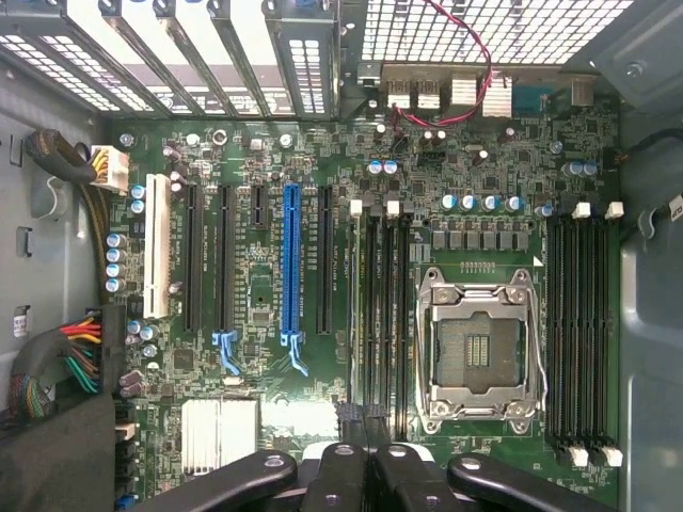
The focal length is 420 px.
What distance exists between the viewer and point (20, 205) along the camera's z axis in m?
0.203

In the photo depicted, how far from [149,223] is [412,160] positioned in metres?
0.166

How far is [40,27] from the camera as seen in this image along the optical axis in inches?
6.46

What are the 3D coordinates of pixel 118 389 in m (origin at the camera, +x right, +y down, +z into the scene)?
(-0.135, 0.079, 0.255)

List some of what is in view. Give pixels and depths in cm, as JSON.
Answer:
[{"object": "socket", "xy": [478, 346], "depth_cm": 26.3}]

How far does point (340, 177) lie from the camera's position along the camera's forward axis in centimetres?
26.7

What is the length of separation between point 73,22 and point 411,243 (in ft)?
0.654

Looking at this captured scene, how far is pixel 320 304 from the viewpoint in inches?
10.34

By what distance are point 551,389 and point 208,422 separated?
0.698ft

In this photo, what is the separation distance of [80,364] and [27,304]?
0.138 ft

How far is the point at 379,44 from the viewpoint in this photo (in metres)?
0.212

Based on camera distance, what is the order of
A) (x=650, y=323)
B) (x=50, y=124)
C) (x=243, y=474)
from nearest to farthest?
(x=243, y=474), (x=50, y=124), (x=650, y=323)

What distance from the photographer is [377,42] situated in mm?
210

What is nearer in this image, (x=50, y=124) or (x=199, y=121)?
(x=50, y=124)

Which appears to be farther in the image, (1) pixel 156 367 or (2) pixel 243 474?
(1) pixel 156 367

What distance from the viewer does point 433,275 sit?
266mm

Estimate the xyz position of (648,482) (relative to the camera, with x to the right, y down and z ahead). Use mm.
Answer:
(182, 131, 246)

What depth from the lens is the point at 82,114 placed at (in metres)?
0.249
